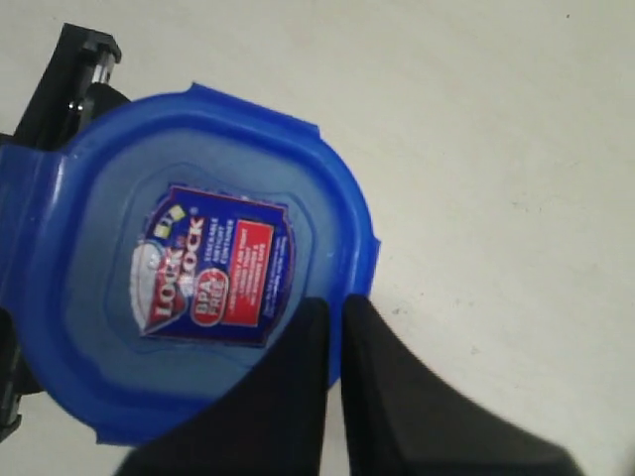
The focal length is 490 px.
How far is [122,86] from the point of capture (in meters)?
0.312

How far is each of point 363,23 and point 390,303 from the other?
0.591 feet

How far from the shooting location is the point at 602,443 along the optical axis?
26.7 cm

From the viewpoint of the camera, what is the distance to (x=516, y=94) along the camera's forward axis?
307mm

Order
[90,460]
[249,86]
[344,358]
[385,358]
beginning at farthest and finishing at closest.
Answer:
1. [249,86]
2. [90,460]
3. [344,358]
4. [385,358]

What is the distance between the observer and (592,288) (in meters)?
0.283

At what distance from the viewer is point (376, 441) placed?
0.060m

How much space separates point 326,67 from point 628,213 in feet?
0.661

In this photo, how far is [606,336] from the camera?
278mm

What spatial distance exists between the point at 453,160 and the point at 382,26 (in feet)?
0.327

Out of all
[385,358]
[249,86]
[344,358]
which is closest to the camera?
[385,358]

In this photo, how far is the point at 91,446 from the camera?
0.878 ft

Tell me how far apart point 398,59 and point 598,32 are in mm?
129

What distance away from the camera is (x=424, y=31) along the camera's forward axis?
1.040 feet

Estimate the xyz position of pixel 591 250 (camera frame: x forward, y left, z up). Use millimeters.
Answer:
(287, -160, -19)

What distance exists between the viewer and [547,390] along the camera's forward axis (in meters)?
0.272

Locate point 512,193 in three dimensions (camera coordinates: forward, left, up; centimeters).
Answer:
(29.4, -11.7, 1.5)

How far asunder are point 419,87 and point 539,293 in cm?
14.3

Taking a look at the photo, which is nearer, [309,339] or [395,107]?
[309,339]

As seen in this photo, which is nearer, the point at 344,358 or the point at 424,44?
the point at 344,358

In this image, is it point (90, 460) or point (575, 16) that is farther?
point (575, 16)

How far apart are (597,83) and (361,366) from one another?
301mm

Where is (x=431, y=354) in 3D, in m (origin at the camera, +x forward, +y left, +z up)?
(0.277, -0.065, -0.077)
